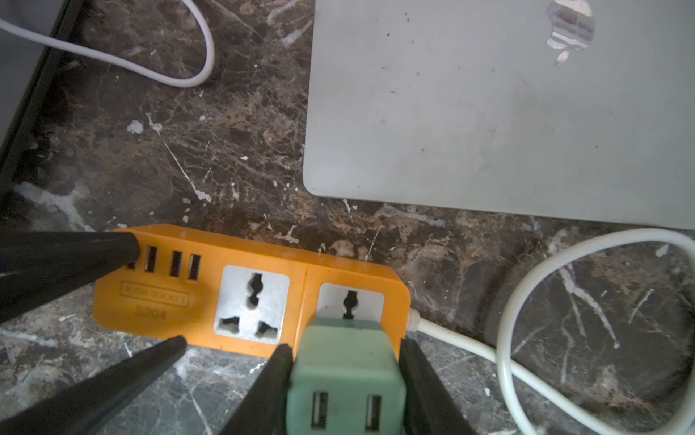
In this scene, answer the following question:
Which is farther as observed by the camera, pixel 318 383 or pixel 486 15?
pixel 486 15

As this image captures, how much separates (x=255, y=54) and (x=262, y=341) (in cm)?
15.6

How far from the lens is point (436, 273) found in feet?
0.52

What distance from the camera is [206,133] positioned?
15.1 cm

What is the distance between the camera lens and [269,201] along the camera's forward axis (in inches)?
6.03

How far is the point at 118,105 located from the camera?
0.15 meters

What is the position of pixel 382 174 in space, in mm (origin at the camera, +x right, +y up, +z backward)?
(21, 22, -142)

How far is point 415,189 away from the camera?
14.3cm

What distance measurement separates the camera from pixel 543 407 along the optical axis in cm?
16.3

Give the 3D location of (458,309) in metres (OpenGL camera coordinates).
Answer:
(0.073, -0.057, -0.159)

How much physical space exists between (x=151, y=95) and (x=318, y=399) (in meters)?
0.18

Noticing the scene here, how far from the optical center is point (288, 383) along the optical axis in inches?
3.24

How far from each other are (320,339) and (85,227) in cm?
16.3

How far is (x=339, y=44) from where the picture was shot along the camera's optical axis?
0.460 ft

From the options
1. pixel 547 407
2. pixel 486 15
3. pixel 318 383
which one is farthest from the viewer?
pixel 547 407

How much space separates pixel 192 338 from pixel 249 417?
8.3 cm

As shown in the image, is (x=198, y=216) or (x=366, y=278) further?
(x=198, y=216)

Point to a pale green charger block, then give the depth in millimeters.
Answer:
(345,372), 81 millimeters
